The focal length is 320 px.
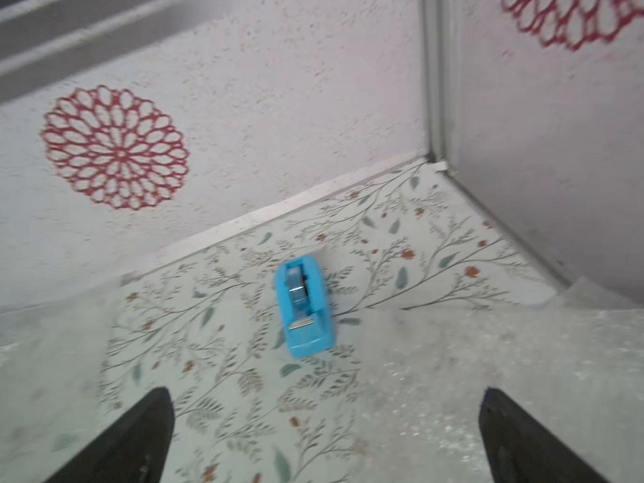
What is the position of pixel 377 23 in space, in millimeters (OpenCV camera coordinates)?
(75, -273, 412)

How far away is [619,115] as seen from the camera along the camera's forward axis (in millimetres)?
251

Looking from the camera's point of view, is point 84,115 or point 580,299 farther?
point 84,115

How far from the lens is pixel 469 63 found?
1.315 ft

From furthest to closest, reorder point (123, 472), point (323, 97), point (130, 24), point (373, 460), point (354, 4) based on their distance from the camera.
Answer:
1. point (323, 97)
2. point (354, 4)
3. point (130, 24)
4. point (373, 460)
5. point (123, 472)

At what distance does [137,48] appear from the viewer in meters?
0.367

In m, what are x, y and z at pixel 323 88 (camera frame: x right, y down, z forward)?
(0.003, -0.207, 0.447)

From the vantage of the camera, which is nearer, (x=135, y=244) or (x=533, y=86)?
(x=533, y=86)

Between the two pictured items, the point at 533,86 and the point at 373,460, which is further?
the point at 533,86

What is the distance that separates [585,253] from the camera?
0.338m

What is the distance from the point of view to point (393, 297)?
0.355 metres

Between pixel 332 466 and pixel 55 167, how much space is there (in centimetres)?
48.2

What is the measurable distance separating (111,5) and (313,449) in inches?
18.42

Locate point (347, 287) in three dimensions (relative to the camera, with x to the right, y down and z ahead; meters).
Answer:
(0.032, 0.051, 0.382)

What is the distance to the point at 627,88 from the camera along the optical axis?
0.777ft

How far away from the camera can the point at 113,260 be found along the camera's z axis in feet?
1.744

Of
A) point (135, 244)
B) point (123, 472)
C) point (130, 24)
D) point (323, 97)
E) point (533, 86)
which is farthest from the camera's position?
point (135, 244)

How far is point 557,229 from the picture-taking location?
36.3cm

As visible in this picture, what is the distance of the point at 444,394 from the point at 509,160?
28.3cm

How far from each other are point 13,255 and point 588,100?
2.448 feet

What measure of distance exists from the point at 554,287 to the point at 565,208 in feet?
0.294

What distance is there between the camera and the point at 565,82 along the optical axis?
28.2cm

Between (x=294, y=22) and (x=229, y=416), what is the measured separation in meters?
0.429
